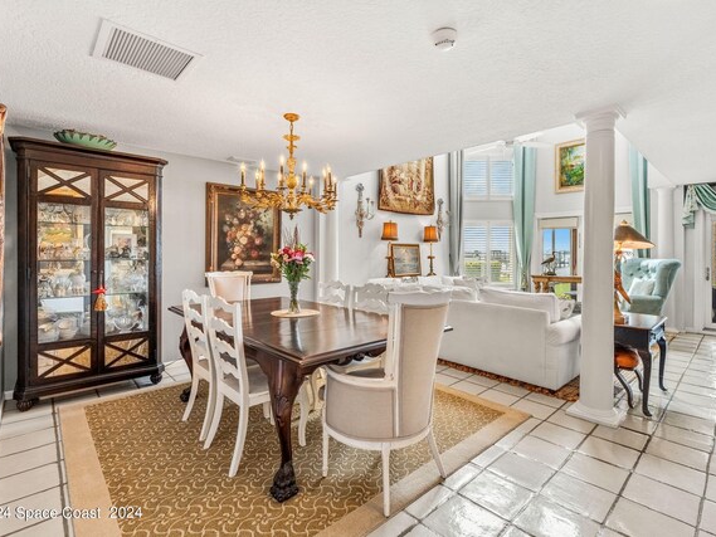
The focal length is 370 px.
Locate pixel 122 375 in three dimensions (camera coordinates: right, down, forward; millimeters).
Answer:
(-2178, 994, 3461)

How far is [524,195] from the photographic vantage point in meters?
8.07

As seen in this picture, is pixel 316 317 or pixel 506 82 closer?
pixel 506 82

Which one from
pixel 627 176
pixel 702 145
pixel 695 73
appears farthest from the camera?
pixel 627 176

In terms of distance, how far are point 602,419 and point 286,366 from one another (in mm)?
2480

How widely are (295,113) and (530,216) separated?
666 centimetres

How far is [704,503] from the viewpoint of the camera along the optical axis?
73.9 inches

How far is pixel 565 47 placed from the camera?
1.97 metres

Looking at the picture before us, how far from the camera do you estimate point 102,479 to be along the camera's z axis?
2.12 metres

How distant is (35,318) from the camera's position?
310 centimetres

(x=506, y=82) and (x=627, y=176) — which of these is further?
(x=627, y=176)

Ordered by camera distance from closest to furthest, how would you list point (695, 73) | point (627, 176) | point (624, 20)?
point (624, 20)
point (695, 73)
point (627, 176)

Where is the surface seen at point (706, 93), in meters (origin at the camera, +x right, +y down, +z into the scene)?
(2.49, -1.25, 2.54)

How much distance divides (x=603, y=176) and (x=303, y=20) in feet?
8.00

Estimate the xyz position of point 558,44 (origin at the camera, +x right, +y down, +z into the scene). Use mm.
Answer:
(1081, -1206, 1944)

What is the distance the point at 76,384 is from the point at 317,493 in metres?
2.56

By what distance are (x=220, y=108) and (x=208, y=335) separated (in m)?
1.76

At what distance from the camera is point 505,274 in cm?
829

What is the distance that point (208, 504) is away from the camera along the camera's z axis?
1.91 meters

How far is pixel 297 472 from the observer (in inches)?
86.6

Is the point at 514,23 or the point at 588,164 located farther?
the point at 588,164

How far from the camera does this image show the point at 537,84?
2.41 meters

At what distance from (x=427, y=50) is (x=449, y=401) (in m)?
2.67
